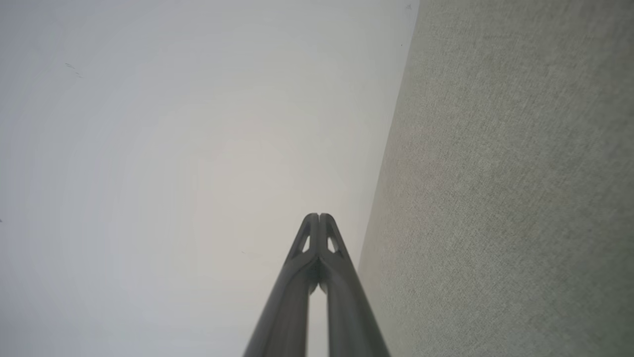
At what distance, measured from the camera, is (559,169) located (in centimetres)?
12.3
